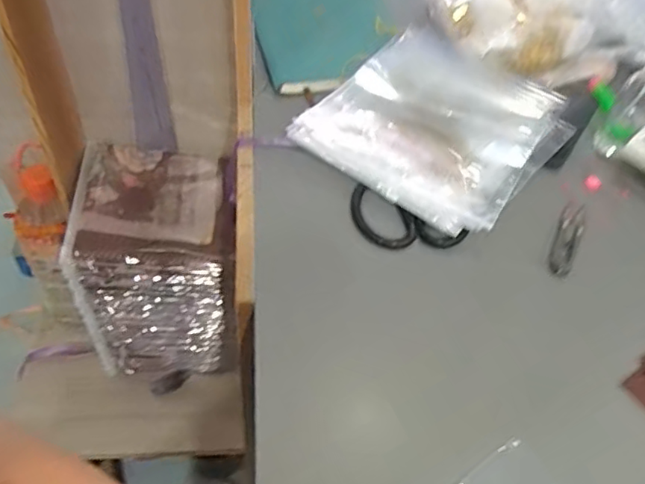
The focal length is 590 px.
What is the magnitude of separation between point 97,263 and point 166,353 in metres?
0.231

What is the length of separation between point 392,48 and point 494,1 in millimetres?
138

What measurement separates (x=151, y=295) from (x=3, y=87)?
0.327 m

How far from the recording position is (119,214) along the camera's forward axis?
2.374 feet

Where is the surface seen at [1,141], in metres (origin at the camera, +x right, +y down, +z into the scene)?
(-0.446, -0.140, 0.821)

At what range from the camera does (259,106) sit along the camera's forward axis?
69.5cm

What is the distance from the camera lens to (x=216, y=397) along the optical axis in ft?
2.889

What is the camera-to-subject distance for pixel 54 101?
677mm

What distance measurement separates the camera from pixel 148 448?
0.862 metres

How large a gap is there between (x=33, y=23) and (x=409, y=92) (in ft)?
1.320

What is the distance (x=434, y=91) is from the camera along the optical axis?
0.692 metres

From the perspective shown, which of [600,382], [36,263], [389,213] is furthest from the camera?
[36,263]

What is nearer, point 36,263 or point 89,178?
point 89,178

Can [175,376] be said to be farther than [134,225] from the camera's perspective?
Yes

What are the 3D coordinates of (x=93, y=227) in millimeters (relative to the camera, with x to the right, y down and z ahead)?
(-274, -17, 708)

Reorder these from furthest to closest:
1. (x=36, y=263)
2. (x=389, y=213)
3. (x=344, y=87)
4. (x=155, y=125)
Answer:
(x=36, y=263) > (x=155, y=125) > (x=344, y=87) > (x=389, y=213)

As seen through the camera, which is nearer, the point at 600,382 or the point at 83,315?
the point at 600,382

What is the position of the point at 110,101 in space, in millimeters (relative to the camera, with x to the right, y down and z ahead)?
(-263, -175, 735)

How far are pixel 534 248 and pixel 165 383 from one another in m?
0.580

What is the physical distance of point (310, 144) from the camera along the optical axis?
0.601 meters

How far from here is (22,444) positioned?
0.343 m

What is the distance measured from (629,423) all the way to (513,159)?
0.281m

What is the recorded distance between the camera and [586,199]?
0.616 metres
